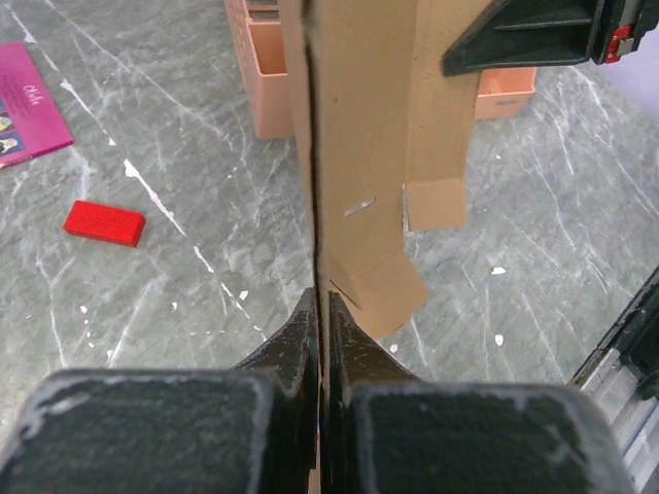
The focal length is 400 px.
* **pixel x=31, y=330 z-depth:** 31.4 centimeters.
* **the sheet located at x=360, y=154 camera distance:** 26.1 centimeters.
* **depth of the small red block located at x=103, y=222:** 34.3 centimeters.
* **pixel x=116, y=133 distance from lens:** 39.3 centimeters.
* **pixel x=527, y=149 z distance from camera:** 48.6 centimeters.
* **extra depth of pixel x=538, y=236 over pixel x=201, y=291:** 8.9 centimeters.
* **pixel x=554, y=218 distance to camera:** 45.3 centimeters.
